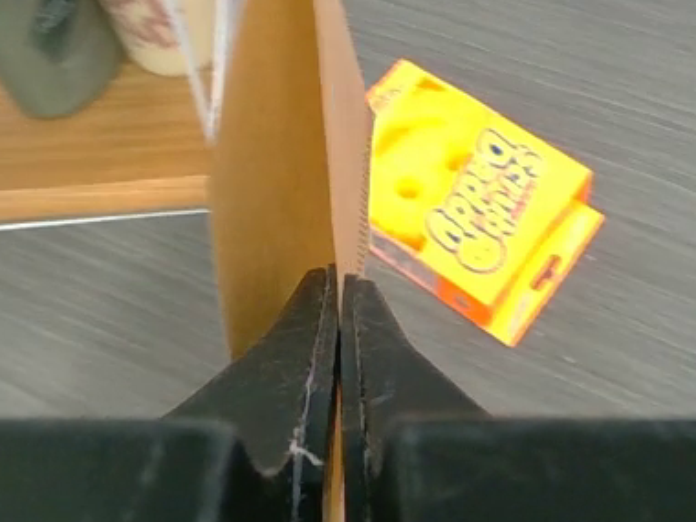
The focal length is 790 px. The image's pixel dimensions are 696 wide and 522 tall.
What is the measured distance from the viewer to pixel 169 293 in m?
0.481

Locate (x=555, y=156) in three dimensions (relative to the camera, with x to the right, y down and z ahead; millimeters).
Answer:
(119, -60, 450)

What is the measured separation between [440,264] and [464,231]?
0.078 feet

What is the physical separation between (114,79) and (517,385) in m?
0.326

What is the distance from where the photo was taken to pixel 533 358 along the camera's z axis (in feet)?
1.485

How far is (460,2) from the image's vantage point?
547 millimetres

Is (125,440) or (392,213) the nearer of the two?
(125,440)

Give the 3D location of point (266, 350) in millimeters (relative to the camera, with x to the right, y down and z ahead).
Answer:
(-11, 11, 104)

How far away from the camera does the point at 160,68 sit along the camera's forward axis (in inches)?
20.12

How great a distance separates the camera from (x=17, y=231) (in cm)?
50.3

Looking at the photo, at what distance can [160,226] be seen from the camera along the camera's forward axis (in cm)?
49.8

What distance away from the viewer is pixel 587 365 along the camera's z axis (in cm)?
44.9

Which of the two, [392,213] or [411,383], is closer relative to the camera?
[411,383]

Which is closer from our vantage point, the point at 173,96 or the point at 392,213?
the point at 392,213

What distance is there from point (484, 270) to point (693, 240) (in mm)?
140

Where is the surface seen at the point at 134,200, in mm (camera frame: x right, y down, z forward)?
(-134, -38, 495)

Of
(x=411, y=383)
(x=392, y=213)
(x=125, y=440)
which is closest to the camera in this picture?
(x=125, y=440)

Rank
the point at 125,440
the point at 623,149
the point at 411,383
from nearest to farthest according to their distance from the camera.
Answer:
1. the point at 125,440
2. the point at 411,383
3. the point at 623,149

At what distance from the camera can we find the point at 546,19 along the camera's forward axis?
0.537 m

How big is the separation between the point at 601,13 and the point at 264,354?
50.6 centimetres

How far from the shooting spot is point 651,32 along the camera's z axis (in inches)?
20.79

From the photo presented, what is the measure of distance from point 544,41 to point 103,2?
28.9 centimetres
